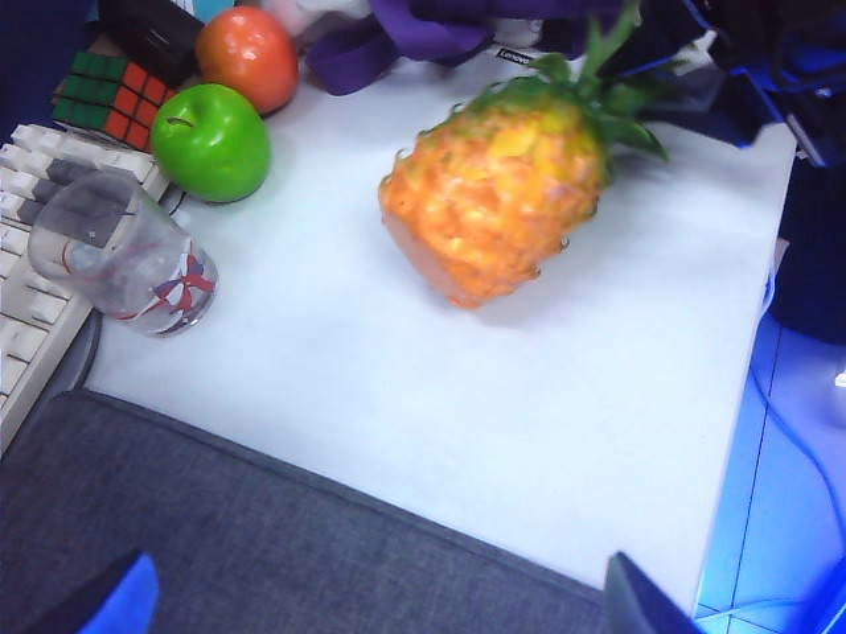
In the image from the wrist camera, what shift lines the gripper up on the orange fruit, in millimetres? left: 131 mm, up: 34 mm
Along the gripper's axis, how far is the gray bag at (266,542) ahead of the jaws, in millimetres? approx. 154 mm
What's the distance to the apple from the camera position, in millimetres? approx. 412 mm
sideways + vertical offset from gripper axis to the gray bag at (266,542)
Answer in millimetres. left: 80 mm, down: 176 mm
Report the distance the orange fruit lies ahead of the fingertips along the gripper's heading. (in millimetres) approx. 412 mm
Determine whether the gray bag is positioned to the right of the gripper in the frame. no
